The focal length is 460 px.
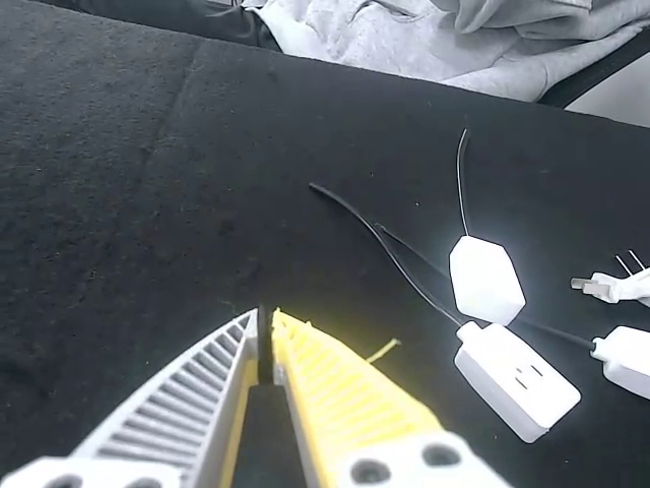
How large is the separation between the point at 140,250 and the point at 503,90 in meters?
0.445

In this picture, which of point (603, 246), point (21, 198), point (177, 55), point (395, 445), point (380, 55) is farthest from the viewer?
point (380, 55)

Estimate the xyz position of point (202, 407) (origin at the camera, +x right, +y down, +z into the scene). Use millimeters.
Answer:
(-23, 34, 94)

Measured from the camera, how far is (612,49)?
0.536 metres

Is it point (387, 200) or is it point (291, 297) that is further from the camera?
point (387, 200)

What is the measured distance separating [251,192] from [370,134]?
4.42 inches

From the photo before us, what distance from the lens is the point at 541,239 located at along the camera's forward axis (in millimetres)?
299

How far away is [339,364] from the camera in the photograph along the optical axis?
11.1cm

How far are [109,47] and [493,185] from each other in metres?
0.303

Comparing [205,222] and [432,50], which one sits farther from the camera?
[432,50]

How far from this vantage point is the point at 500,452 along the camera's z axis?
0.658ft

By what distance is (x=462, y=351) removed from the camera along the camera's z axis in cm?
21.5

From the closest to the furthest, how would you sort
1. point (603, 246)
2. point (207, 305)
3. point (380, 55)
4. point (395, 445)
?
1. point (395, 445)
2. point (207, 305)
3. point (603, 246)
4. point (380, 55)

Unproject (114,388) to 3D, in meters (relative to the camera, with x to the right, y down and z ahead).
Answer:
(-0.081, 0.061, 0.188)

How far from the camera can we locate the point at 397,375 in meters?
0.216

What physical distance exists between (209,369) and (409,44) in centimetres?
53.7

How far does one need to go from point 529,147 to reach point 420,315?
8.16 inches

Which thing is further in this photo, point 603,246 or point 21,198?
point 603,246

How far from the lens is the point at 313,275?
0.244m

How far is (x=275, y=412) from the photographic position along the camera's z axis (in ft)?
0.636

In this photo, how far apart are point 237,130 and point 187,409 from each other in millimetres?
247

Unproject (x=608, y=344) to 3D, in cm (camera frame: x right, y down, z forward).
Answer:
(15.2, 5.5, 23.9)

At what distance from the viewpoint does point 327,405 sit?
97mm
